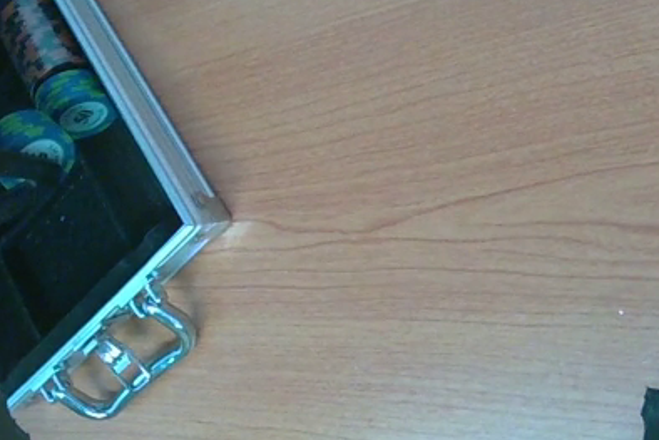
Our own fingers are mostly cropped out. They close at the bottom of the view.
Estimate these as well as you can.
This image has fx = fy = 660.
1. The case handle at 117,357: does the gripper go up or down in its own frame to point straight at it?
down
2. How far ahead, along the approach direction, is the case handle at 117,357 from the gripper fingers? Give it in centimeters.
21.1 cm
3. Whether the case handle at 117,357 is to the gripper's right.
nope
